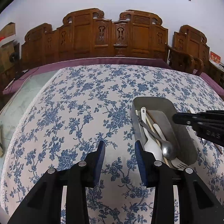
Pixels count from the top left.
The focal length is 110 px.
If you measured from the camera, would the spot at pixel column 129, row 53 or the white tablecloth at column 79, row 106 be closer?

The white tablecloth at column 79, row 106 is nearer the lens.

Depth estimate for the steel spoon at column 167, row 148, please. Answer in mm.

About 216 mm from the camera.

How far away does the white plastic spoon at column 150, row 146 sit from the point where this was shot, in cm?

The depth is 21.0 cm.

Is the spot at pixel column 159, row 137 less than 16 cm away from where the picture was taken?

no

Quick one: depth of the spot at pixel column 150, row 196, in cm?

15.2 cm or so.

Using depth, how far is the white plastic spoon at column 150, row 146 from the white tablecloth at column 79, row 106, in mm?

Around 250 mm, point to point.

